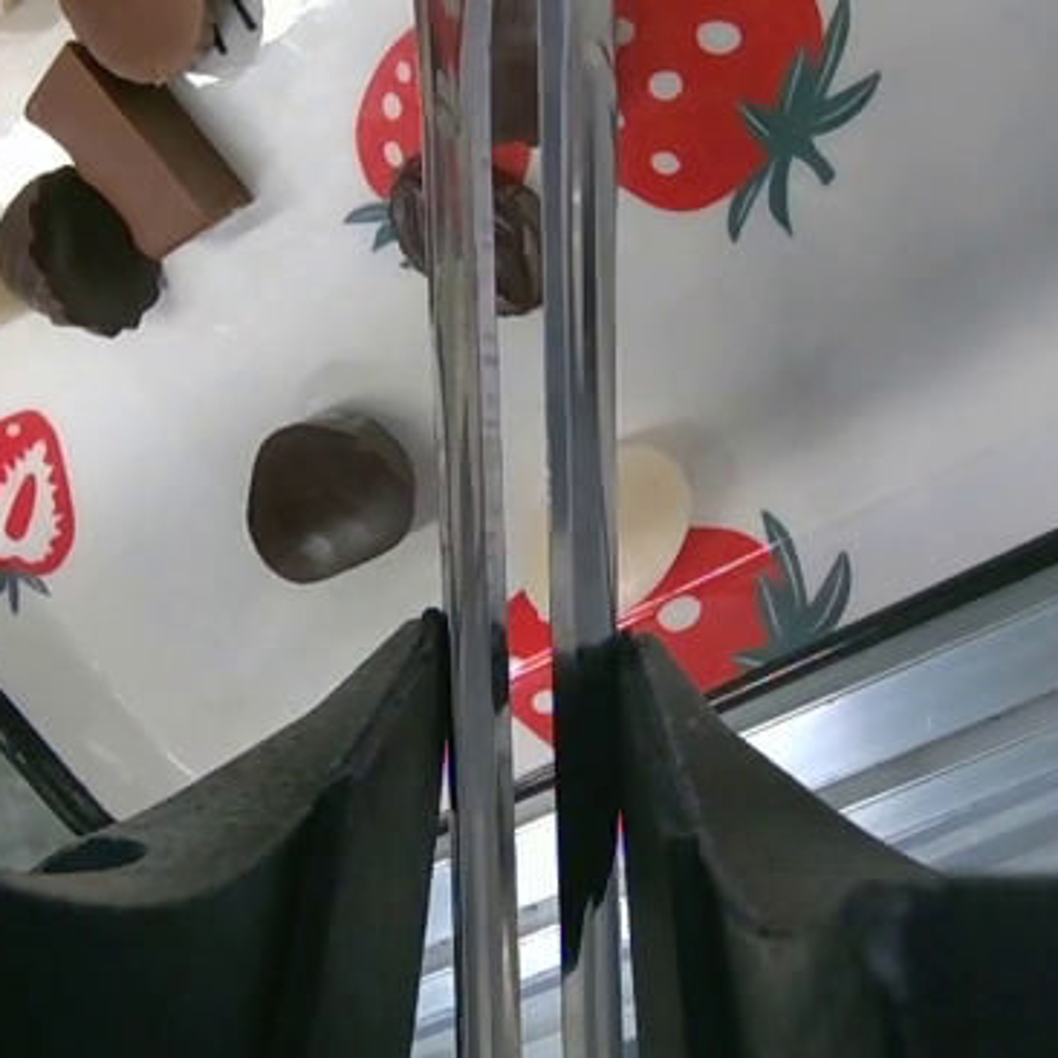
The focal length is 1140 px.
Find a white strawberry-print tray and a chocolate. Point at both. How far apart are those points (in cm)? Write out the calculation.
White strawberry-print tray: pixel (1056, 160), depth ≈ 20.1 cm
Chocolate: pixel (131, 140), depth ≈ 18.9 cm
Difference across the image ≈ 16.1 cm
Depth difference = 20.1 - 18.9 = 1.2 cm
Distance = √(difference across the image² + depth difference²) = √(16.1² + 1.2²) = 16.1 cm
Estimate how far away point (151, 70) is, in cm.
18.6
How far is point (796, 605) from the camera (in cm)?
23.3
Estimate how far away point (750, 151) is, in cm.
20.4
